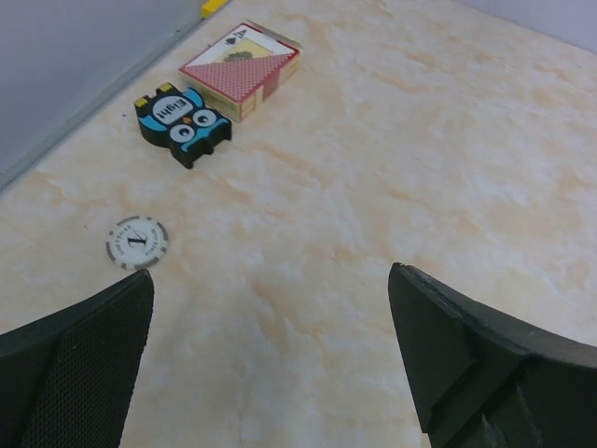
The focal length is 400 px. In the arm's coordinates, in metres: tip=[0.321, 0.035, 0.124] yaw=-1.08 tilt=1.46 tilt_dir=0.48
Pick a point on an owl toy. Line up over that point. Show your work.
Owl toy: at (182, 114)
Spot straight below the gripper: (254, 358)
Error right in the picture ≈ -0.065 m
Error up in the picture ≈ 0.176 m
Picture right, in the arm's axes = (cos(yaw), sin(yaw)) = (cos(-1.08), sin(-1.08)) = (0.471, -0.882)
Picture up, in the arm's axes = (-sin(yaw), cos(yaw)) = (0.882, 0.471)
Move = error right · picture right + error up · picture up = -0.065 · (0.471, -0.882) + 0.176 · (0.882, 0.471) = (0.125, 0.140) m
Target = tip + move = (0.321, 0.035) + (0.125, 0.140) = (0.446, 0.175) m
Length of the move = √(0.125² + 0.140²) = 0.188 m
Lined up before moving (within 0.02 m)? 0.188 ≥ 0.02, so no
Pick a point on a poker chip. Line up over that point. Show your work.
Poker chip: at (136, 243)
Spot straight below the gripper: (254, 358)
Error right in the picture ≈ -0.083 m
Error up in the picture ≈ 0.072 m
Picture right, in the arm's axes = (cos(yaw), sin(yaw)) = (cos(-1.08), sin(-1.08)) = (0.471, -0.882)
Picture up, in the arm's axes = (-sin(yaw), cos(yaw)) = (0.882, 0.471)
Move = error right · picture right + error up · picture up = -0.083 · (0.471, -0.882) + 0.072 · (0.882, 0.471) = (0.024, 0.107) m
Target = tip + move = (0.321, 0.035) + (0.024, 0.107) = (0.345, 0.142) m
Length of the move = √(0.024² + 0.107²) = 0.110 m
Lined up before moving (within 0.02 m)? 0.110 ≥ 0.02, so no
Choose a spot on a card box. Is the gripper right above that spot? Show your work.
Card box: at (241, 70)
Spot straight below the gripper: (254, 358)
Error right in the picture ≈ -0.022 m
Error up in the picture ≈ 0.231 m
Picture right, in the arm's axes = (cos(yaw), sin(yaw)) = (cos(-1.08), sin(-1.08)) = (0.471, -0.882)
Picture up, in the arm's axes = (-sin(yaw), cos(yaw)) = (0.882, 0.471)
Move = error right · picture right + error up · picture up = -0.022 · (0.471, -0.882) + 0.231 · (0.882, 0.471) = (0.193, 0.128) m
Target = tip + move = (0.321, 0.035) + (0.193, 0.128) = (0.514, 0.163) m
Length of the move = √(0.193² + 0.128²) = 0.232 m
Lined up (within 0.02 m)? 0.232 ≥ 0.02, so no
